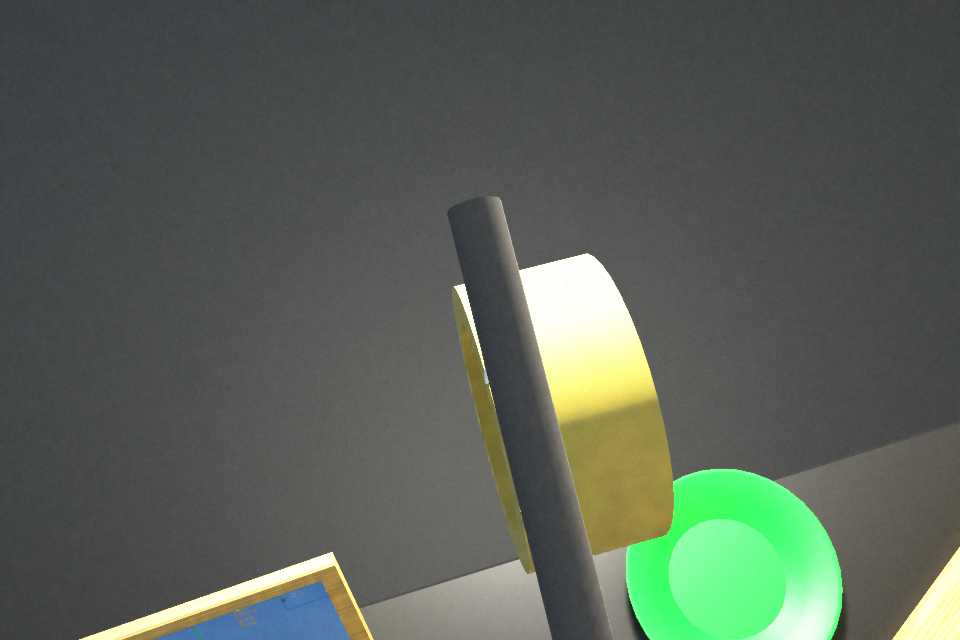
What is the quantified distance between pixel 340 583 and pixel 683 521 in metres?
0.284

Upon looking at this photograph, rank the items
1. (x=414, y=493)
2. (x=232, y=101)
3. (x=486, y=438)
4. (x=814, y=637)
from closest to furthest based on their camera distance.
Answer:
(x=486, y=438) < (x=814, y=637) < (x=414, y=493) < (x=232, y=101)

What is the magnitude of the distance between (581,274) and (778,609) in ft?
1.355

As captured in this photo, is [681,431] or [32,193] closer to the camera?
[681,431]

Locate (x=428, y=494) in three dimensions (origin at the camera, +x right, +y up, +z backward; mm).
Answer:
(-73, -246, -1247)

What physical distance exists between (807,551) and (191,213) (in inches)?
44.60

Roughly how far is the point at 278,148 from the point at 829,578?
1156 millimetres

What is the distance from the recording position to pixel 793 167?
145.2cm

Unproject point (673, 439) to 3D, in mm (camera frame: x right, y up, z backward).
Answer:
(279, -172, -1273)

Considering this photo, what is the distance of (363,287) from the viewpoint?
1379mm

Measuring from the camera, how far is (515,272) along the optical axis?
181 mm

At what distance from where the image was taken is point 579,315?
274 mm

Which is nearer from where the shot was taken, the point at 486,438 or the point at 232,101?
the point at 486,438

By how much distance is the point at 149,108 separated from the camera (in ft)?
4.994

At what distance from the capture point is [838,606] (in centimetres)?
58.4

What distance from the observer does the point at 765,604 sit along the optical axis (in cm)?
60.1

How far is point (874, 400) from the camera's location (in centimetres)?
129.1
